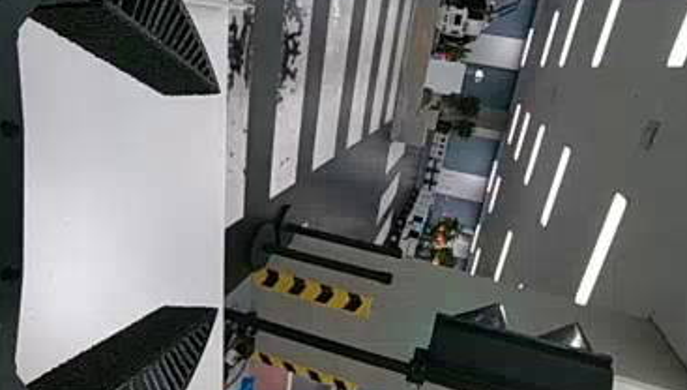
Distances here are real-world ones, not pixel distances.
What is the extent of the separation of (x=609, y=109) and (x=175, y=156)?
528.2 centimetres

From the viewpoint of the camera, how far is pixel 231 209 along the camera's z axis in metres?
2.226

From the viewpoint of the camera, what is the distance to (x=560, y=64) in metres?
7.585

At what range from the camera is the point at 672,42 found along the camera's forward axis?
3.392 m

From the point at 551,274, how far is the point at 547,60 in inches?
235.48

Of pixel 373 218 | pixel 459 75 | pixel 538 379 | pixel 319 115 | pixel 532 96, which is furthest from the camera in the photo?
pixel 532 96

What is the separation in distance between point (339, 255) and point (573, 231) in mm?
3176

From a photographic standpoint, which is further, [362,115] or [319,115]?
[362,115]

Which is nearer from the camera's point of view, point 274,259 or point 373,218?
point 274,259

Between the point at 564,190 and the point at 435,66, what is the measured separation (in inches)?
153.61

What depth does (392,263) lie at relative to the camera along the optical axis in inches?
123.09

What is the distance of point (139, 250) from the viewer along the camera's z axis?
1.669ft

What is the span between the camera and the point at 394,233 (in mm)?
9510

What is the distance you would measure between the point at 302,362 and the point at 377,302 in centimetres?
70.4

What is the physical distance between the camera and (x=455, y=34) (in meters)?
8.430

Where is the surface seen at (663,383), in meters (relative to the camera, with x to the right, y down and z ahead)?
(1.771, 1.043, 2.125)

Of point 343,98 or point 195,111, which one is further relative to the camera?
point 343,98

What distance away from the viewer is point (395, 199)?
9.221 meters

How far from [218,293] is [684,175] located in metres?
3.357

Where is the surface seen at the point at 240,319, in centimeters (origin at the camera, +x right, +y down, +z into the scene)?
(-45.7, 55.7, 182.6)

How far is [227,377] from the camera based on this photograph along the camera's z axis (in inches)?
98.92

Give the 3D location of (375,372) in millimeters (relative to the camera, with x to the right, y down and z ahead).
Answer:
(209, 1154, 2613)

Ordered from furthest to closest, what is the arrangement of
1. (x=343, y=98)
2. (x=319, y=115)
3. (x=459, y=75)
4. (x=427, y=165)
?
(x=427, y=165), (x=459, y=75), (x=343, y=98), (x=319, y=115)
